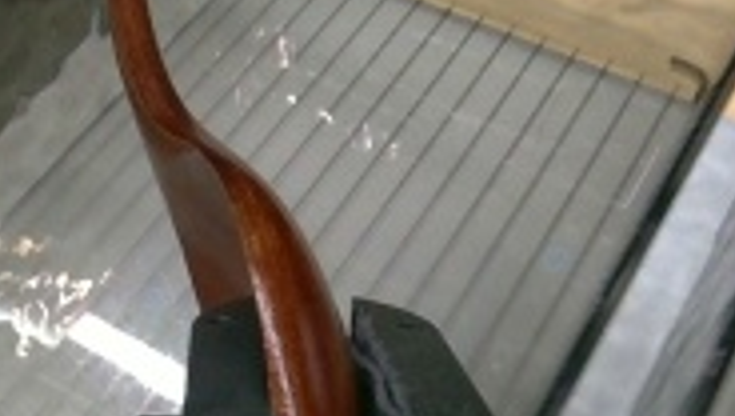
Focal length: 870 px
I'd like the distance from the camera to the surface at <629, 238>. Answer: Measured from the camera, the surface at <629, 238> is 0.239 meters away.
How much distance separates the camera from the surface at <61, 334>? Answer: Relative to the camera, the surface at <61, 334> sits at a depth of 0.213 meters.
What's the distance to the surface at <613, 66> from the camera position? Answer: From the viewpoint of this photo, the surface at <613, 66> is 0.278 meters away.
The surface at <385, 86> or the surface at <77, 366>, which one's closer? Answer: Of the surface at <77, 366> and the surface at <385, 86>, nearest the camera position is the surface at <77, 366>.
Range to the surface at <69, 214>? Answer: The surface at <69, 214> has a depth from the camera of 0.236 meters.
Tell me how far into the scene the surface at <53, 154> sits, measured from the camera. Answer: In camera coordinates, the surface at <53, 154> has a depth of 0.244 meters.
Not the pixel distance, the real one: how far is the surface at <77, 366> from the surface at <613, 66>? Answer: The distance separating the surface at <77, 366> and the surface at <613, 66> is roughly 0.178 meters.
